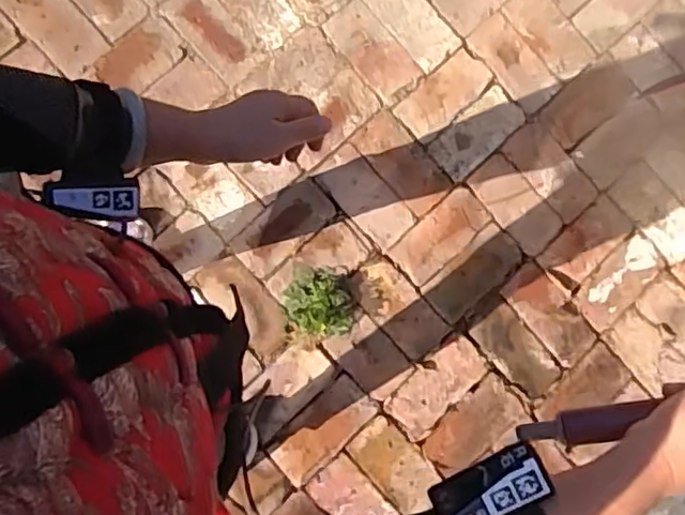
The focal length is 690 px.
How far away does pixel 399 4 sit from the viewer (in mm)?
1637

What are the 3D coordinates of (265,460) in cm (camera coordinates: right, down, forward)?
(-17.1, 45.1, 154.0)

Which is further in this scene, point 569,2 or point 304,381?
point 569,2

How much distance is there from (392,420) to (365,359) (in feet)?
0.486

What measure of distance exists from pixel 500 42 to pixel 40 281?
1.570m

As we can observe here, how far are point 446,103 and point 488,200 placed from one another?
0.834ft

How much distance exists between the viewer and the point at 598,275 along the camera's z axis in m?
1.693

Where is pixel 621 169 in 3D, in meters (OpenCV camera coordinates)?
(0.686, -0.218, 1.739)

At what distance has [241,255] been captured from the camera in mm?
1550

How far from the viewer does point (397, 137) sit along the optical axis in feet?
5.347

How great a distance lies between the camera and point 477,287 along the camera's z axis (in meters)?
1.641

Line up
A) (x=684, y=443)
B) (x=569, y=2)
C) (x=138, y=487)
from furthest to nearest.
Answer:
(x=569, y=2) → (x=684, y=443) → (x=138, y=487)

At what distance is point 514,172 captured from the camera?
167.3 cm

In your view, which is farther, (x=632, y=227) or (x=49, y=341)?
(x=632, y=227)

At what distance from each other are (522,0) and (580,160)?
415 millimetres

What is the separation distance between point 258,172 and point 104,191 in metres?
1.066

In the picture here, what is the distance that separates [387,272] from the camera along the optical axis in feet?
5.228

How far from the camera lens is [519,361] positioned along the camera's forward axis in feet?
5.409

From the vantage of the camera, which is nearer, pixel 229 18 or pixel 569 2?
pixel 229 18

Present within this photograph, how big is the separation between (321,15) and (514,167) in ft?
1.924

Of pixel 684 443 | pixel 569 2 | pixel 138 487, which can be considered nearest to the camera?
pixel 138 487

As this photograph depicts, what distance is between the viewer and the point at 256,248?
1.555m

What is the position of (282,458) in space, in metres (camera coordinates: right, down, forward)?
(-0.136, 0.447, 1.545)
